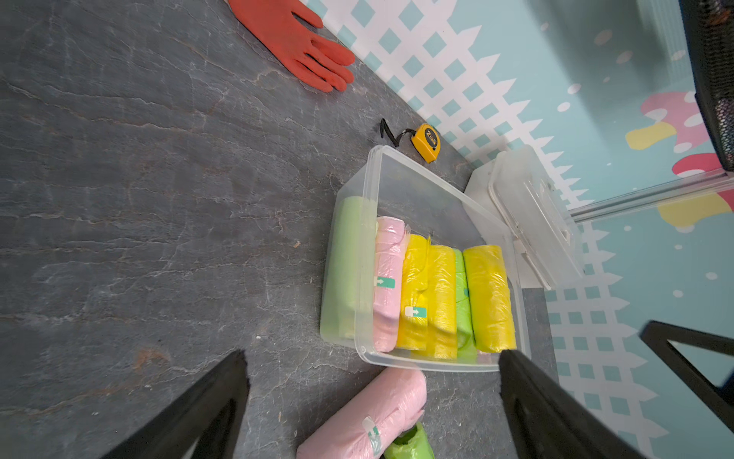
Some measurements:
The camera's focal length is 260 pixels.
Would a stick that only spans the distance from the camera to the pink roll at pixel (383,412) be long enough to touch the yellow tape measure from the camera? no
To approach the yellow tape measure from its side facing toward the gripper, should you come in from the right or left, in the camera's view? left
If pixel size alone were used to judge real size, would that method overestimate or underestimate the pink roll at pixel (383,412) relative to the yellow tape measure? overestimate
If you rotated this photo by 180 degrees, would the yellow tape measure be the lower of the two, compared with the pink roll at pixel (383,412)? yes
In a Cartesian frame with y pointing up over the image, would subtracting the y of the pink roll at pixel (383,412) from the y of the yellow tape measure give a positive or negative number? positive
